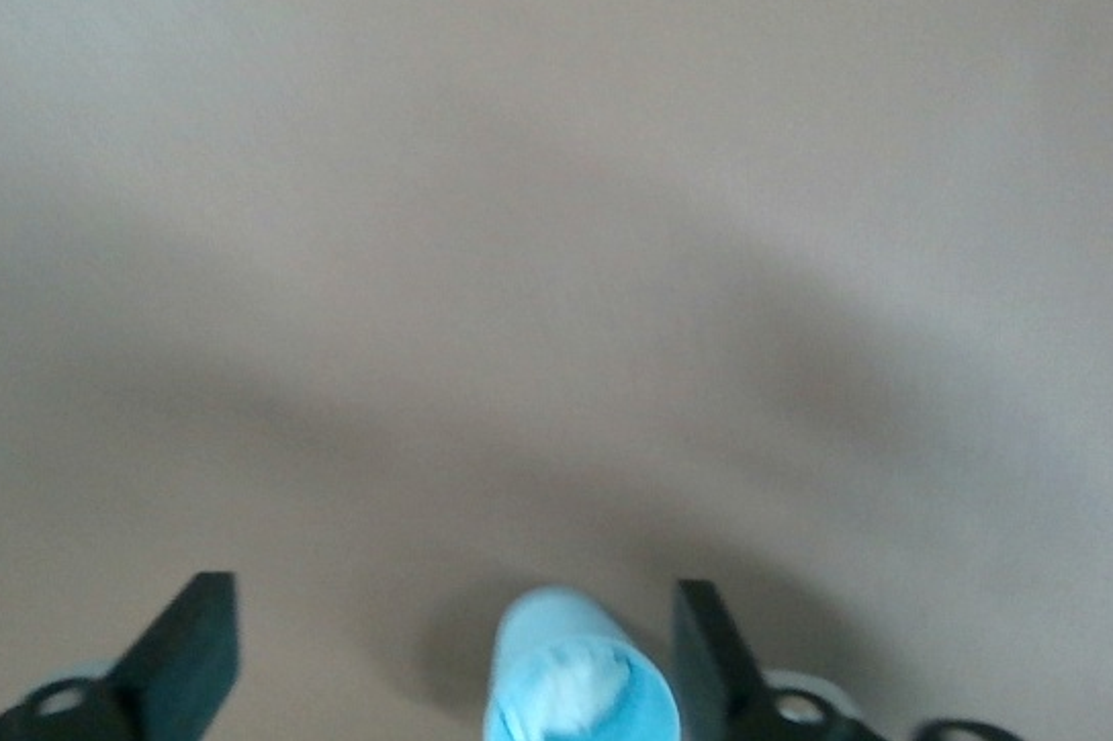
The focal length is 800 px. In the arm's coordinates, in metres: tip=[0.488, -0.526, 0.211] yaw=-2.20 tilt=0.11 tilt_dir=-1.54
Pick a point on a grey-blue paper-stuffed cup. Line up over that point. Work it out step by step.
Grey-blue paper-stuffed cup: pixel (584, 721)
Going straight down, the gripper lands at: (447, 445)
Error right in the image ≈ 0.059 m
Error up in the image ≈ -0.124 m
Image right, in the arm's axes = (cos(yaw), sin(yaw)) = (cos(-2.20), sin(-2.20)) = (-0.589, -0.808)
Image up, in the arm's axes = (-sin(yaw), cos(yaw)) = (0.808, -0.589)
Move = error right × image right + error up × image up = 0.059 × (-0.589, -0.808) + (-0.124) × (0.808, -0.589) = (-0.135, 0.025) m
Goal = tip + move = (0.488, -0.526) + (-0.135, 0.025) = (0.353, -0.501) m
Distance to move = √((-0.135)² + 0.025²) = 0.137 m
Already lined up (within 0.02 m)? 0.137 ≥ 0.02, so no
